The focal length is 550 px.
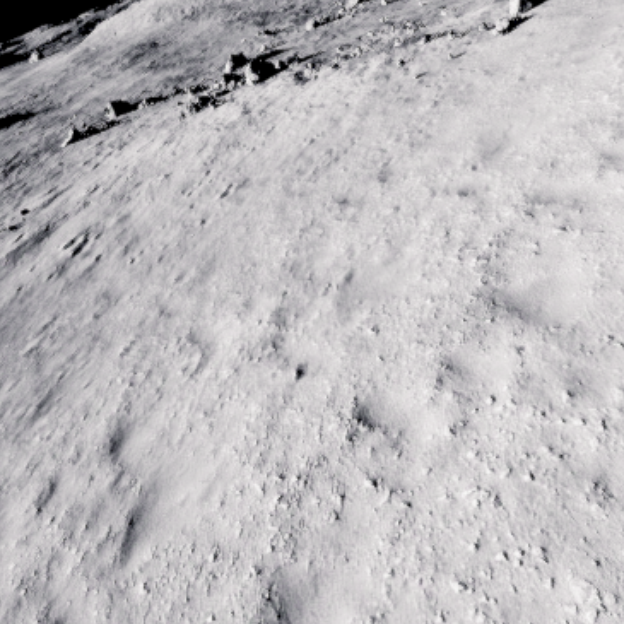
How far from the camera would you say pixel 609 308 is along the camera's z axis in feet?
20.5

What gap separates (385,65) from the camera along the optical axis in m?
18.3

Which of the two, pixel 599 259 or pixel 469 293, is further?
pixel 469 293

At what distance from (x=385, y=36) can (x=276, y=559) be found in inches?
925

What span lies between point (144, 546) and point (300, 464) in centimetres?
209

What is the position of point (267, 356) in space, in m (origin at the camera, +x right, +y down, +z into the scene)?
(-0.70, 0.64, 8.27)

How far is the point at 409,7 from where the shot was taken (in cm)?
3763

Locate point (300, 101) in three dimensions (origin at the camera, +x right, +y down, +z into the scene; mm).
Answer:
(-492, -7818, 19691)

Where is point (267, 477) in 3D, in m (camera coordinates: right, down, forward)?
(-0.55, 1.90, 6.54)

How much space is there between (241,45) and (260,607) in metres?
58.4

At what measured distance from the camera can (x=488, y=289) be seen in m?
7.31

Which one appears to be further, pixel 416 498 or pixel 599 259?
pixel 599 259

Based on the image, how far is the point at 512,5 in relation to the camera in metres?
15.5

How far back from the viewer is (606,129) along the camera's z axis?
8.77 metres

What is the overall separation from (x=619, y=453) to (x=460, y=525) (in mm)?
1459

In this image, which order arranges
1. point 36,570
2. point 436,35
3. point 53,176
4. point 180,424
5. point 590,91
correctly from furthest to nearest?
point 53,176, point 436,35, point 590,91, point 180,424, point 36,570

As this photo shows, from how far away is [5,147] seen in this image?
4738cm

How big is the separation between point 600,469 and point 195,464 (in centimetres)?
451

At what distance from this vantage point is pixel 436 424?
611cm

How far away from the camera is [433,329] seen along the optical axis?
7.22 m

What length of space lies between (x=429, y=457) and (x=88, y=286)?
414 inches

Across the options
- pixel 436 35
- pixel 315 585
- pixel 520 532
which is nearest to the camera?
pixel 520 532
